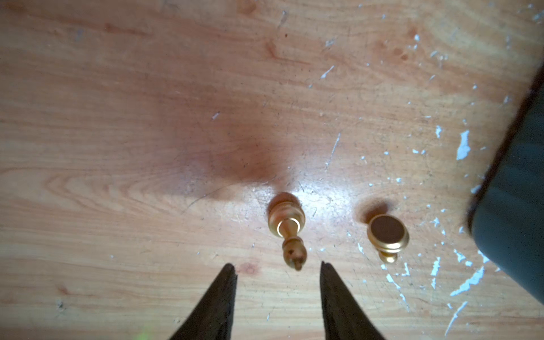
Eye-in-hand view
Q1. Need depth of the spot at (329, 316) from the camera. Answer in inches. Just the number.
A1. 3.1

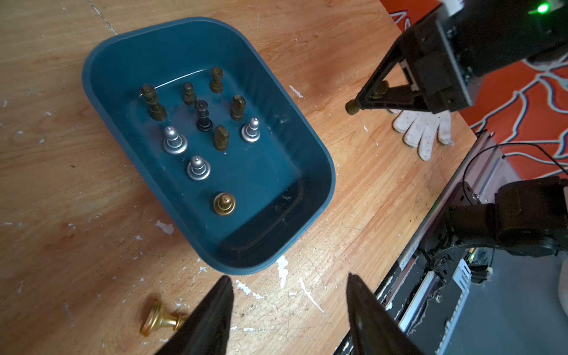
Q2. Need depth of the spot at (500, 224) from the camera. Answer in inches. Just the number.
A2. 11.2

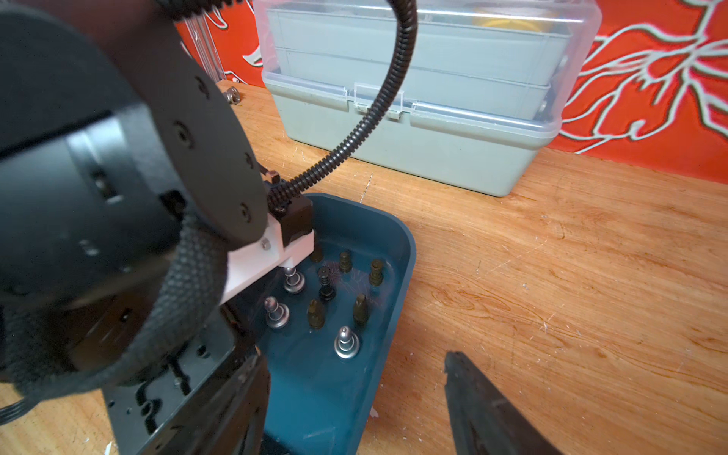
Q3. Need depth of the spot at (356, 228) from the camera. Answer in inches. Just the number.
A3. 12.3

